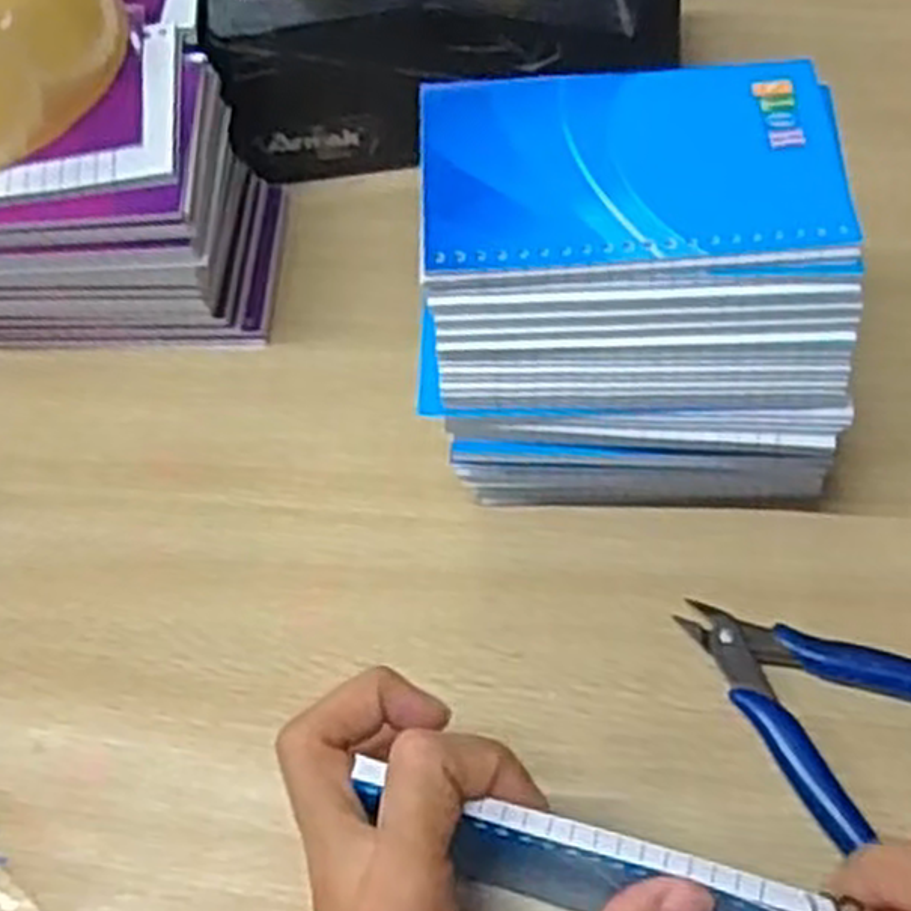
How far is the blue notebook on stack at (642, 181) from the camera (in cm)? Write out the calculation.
Opposite edges: (420, 182), (844, 157)
True size ≈ 13.5 cm
Apparent size = √((844 − 420)² + (182 − 157)²) = 425 px
Focal length ≈ 1160 px
Distance = focal length × true size / apparent size = 1160 × 13.5 / 425 = 36.8 cm
